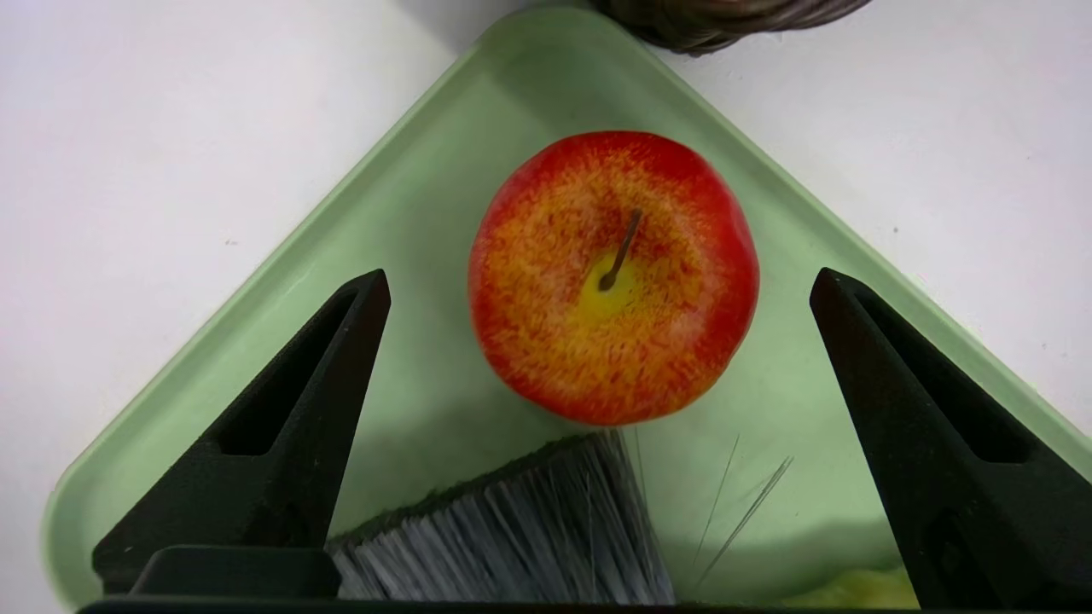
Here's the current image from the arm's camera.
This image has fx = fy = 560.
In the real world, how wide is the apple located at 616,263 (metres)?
Roughly 0.071 metres
